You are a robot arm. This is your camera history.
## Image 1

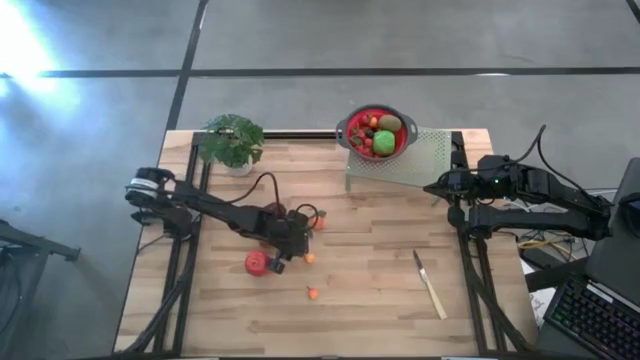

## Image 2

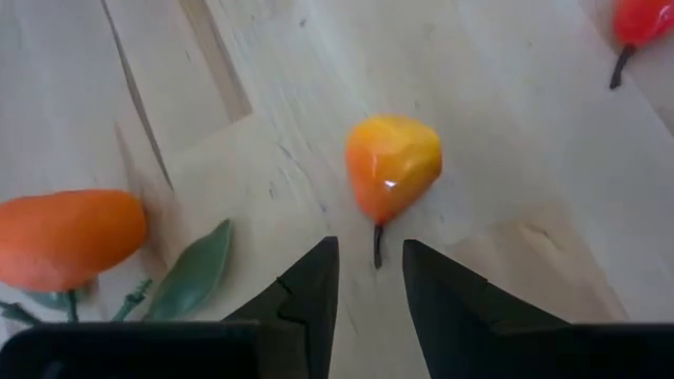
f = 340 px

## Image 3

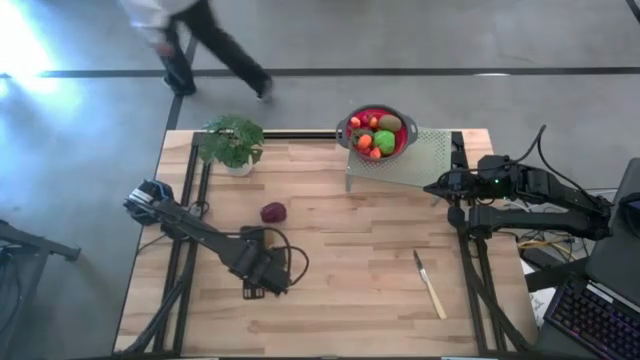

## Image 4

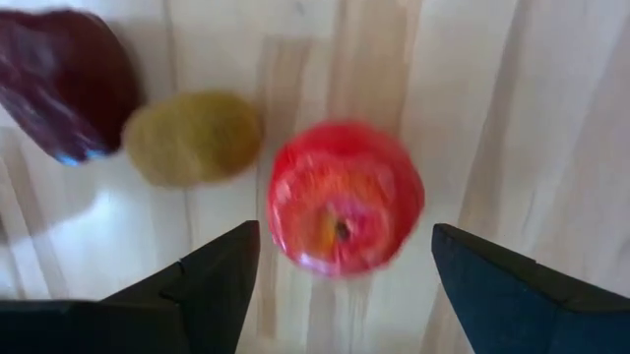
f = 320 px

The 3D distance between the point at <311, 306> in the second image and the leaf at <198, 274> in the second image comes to 8.0 cm.
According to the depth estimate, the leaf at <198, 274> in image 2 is 12.8 cm from the camera.
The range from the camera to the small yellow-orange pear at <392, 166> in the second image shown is 10.1 cm.
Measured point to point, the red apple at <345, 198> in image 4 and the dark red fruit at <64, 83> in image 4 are 15.1 cm apart.
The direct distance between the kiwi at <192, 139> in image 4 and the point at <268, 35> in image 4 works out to 7.3 cm.
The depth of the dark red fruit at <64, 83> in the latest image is 15.8 cm.
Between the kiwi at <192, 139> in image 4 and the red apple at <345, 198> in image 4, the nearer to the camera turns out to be the red apple.
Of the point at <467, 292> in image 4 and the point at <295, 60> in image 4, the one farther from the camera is the point at <295, 60> in image 4.
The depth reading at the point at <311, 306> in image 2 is 6.4 cm.
